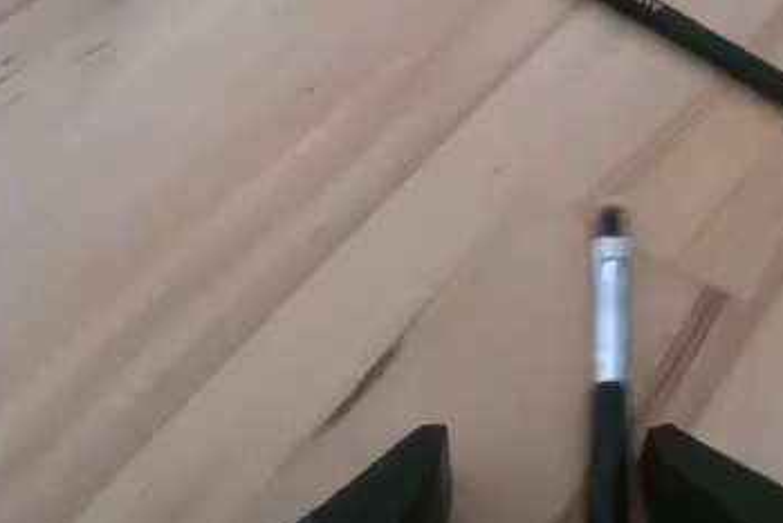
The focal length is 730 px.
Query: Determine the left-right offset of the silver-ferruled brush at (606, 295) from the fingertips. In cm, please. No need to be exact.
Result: 1 right
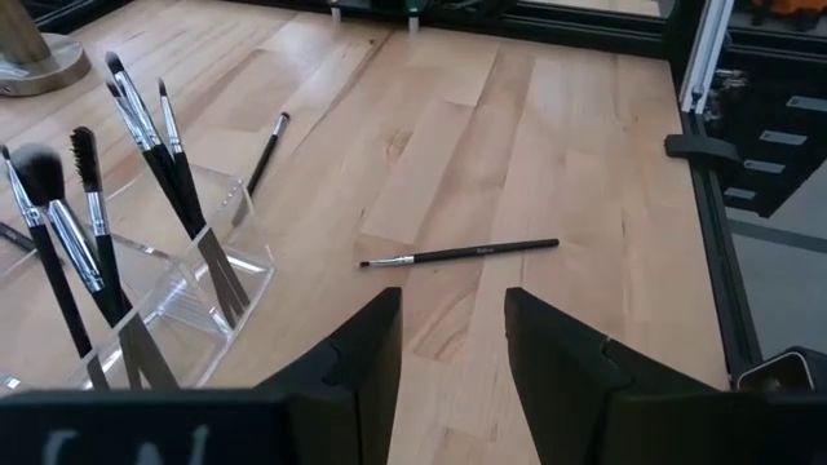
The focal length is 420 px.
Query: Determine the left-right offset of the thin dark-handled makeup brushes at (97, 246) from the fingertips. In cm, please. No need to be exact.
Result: 16 left
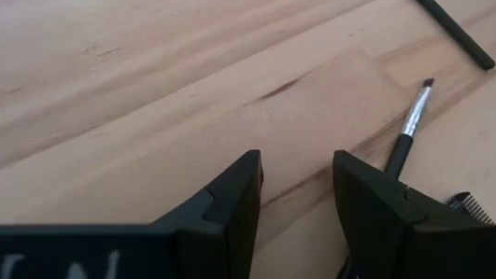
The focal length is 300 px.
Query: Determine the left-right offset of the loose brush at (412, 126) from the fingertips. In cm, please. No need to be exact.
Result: 5 right
